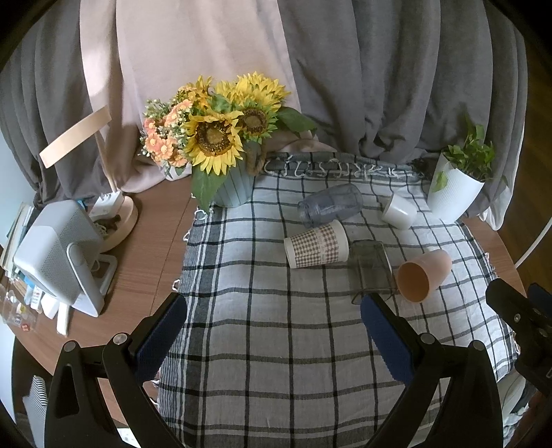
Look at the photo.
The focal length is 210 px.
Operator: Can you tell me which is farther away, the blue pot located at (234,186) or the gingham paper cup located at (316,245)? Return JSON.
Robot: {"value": "blue pot"}
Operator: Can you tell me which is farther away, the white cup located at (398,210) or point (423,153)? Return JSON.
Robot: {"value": "point (423,153)"}
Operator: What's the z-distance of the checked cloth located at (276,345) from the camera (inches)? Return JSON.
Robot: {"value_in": 10.7}
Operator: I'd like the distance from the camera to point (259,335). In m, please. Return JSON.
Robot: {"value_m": 0.281}
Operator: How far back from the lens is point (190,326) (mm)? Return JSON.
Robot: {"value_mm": 285}
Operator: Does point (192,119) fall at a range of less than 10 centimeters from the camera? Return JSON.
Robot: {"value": false}
